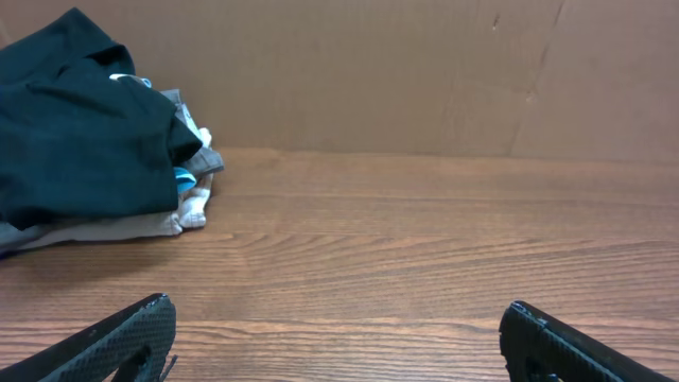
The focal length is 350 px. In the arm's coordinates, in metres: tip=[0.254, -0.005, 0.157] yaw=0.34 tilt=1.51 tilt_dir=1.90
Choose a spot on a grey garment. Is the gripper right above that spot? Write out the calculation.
Grey garment: at (204, 165)
Spot straight below the gripper: below the image
Offset right in the image: about -0.151 m
Offset up in the image: about 0.298 m
Image right, in the arm's axes = (cos(yaw), sin(yaw)) = (cos(0.34), sin(0.34)) = (0.943, 0.333)
Image up, in the arm's axes = (-sin(yaw), cos(yaw)) = (-0.333, 0.943)
Move = offset right * image right + offset up * image up = -0.151 * (0.943, 0.333) + 0.298 * (-0.333, 0.943) = (-0.242, 0.231) m
Target = tip + move = (0.254, -0.005) + (-0.242, 0.231) = (0.012, 0.226) m
Distance to move = sqrt((-0.242)^2 + 0.231^2) = 0.335 m
Lined up (within 0.02 m)? 0.335 >= 0.02, so no
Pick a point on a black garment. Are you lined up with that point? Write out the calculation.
Black garment: at (96, 139)
Spot straight below the gripper: below the image
Offset right in the image: about -0.215 m
Offset up in the image: about 0.222 m
Image right, in the arm's axes = (cos(yaw), sin(yaw)) = (cos(0.34), sin(0.34)) = (0.943, 0.333)
Image up, in the arm's axes = (-sin(yaw), cos(yaw)) = (-0.333, 0.943)
Move = offset right * image right + offset up * image up = -0.215 * (0.943, 0.333) + 0.222 * (-0.333, 0.943) = (-0.277, 0.138) m
Target = tip + move = (0.254, -0.005) + (-0.277, 0.138) = (-0.023, 0.133) m
Distance to move = sqrt((-0.277)^2 + 0.138^2) = 0.309 m
Lined up (within 0.02 m)? 0.309 >= 0.02, so no
